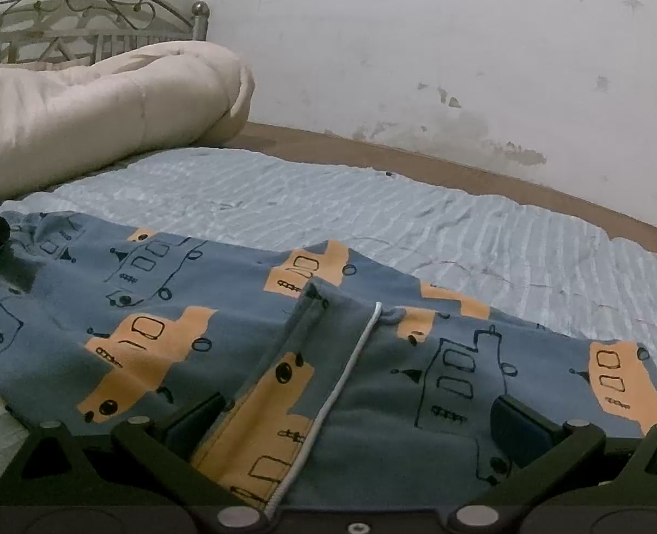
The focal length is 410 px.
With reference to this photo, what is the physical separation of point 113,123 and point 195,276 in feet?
1.505

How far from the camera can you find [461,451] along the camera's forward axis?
0.122m

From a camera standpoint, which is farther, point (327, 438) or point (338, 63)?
point (338, 63)

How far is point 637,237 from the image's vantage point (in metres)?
0.796

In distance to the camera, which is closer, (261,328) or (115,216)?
(261,328)

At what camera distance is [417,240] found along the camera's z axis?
14.51 inches

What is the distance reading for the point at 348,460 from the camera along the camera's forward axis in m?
0.119

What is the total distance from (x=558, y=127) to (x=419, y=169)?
52.8 cm

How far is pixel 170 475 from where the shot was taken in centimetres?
6.5

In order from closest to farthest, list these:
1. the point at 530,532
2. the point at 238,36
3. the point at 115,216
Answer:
1. the point at 530,532
2. the point at 115,216
3. the point at 238,36

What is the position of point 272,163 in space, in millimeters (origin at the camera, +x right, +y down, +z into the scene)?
(-82, -150, 576)

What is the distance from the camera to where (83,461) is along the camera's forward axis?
0.062 m

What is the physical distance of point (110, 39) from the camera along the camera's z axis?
4.114 feet

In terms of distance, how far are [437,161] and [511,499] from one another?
1.275 metres

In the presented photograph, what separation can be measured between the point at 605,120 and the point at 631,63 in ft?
0.749

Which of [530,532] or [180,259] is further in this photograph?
[180,259]

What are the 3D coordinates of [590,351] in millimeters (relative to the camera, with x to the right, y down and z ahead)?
(144, 44, 187)

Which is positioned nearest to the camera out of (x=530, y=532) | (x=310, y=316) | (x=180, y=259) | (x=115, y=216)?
(x=530, y=532)

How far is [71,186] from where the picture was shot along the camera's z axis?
0.463 metres

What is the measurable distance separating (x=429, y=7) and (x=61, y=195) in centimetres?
128.5

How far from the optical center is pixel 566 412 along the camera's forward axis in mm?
147

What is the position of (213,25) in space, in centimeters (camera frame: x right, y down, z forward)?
(-54.8, -113.0, 160.7)

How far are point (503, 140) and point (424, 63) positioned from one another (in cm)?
37.9
